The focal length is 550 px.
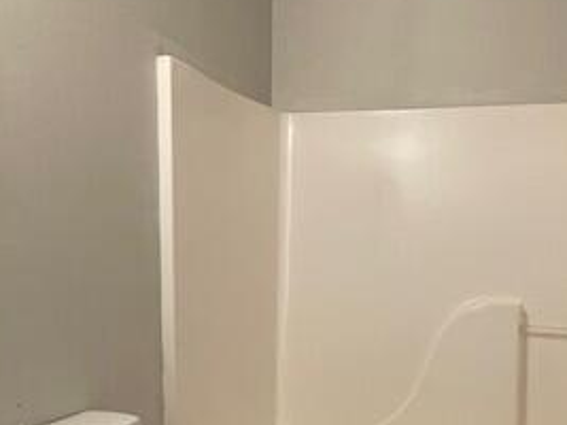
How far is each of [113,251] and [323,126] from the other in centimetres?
105

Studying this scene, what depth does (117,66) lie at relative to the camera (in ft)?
5.41

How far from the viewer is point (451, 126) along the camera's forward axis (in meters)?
2.09

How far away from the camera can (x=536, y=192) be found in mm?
1930

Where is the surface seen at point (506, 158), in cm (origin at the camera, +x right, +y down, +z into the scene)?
(83, -20, 199)

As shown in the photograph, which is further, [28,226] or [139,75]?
[139,75]

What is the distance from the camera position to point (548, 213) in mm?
1904

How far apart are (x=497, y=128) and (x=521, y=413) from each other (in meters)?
1.06

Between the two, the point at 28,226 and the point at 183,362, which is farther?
the point at 183,362

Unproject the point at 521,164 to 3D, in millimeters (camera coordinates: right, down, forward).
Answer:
(877, -172, 1962)

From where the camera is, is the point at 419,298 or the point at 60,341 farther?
the point at 419,298

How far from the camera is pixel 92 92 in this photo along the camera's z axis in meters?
1.58

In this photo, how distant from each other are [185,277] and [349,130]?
0.90m

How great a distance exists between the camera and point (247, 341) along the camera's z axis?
209cm

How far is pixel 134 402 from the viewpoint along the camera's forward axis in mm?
1620

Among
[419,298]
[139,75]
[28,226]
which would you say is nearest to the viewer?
[28,226]

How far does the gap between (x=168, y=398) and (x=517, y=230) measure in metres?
1.33

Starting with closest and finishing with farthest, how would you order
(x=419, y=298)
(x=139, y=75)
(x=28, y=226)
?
1. (x=28, y=226)
2. (x=139, y=75)
3. (x=419, y=298)

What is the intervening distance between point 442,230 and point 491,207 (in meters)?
0.20

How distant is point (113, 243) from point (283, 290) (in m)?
0.88

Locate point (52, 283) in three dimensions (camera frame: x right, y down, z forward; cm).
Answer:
(-53, 19, 143)

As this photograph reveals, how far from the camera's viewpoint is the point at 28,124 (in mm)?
1417

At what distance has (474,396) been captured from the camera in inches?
74.6
